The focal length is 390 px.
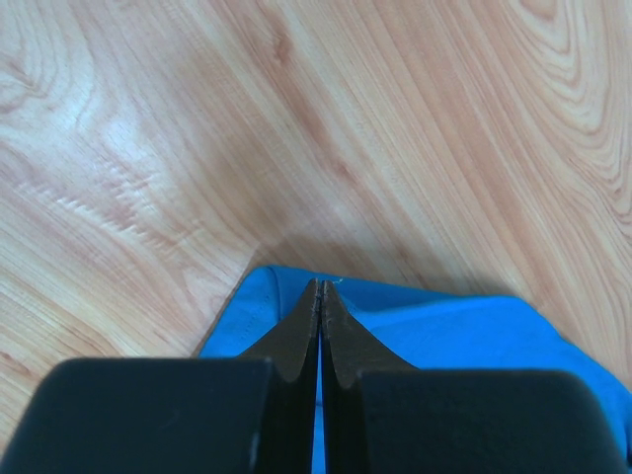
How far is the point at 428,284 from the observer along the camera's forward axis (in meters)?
0.21

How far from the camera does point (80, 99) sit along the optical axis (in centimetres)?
13.9

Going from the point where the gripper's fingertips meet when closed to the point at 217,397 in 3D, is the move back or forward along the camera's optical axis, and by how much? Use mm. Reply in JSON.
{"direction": "back", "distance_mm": 118}

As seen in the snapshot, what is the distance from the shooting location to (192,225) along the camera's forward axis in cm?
16.5

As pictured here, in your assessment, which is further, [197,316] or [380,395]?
[197,316]

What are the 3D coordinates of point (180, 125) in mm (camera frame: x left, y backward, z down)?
(56, -152, -45)

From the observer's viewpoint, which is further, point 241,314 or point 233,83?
point 241,314

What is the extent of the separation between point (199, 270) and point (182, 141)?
0.06m

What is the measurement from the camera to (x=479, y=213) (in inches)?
8.03

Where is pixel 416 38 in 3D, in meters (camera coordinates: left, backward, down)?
(-0.041, -0.166, -0.088)

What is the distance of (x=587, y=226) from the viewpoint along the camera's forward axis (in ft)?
0.75

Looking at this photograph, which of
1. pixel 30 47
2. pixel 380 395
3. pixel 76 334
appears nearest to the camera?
pixel 380 395

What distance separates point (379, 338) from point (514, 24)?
6.57 inches

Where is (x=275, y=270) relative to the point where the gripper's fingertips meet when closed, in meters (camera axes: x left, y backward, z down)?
(0.021, -0.030, -0.006)

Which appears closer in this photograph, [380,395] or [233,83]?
[380,395]

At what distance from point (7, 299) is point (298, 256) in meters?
0.12

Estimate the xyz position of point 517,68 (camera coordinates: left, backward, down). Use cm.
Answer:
(-9.4, -18.4, -8.2)

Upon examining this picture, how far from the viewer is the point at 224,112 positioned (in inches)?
6.08

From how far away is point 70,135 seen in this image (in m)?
0.14

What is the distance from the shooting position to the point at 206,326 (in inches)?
7.17

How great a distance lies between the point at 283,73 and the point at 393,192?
0.241ft

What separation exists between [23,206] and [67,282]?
0.03 m

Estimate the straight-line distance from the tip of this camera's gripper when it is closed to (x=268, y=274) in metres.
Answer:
0.04

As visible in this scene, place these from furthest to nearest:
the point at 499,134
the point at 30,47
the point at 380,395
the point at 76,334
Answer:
the point at 499,134, the point at 76,334, the point at 30,47, the point at 380,395

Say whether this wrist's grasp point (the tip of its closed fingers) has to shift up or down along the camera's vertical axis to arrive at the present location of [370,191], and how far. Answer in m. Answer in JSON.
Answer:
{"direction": "up", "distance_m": 0.044}

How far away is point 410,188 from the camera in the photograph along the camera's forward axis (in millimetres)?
188

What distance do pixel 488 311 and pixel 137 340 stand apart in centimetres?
18.6
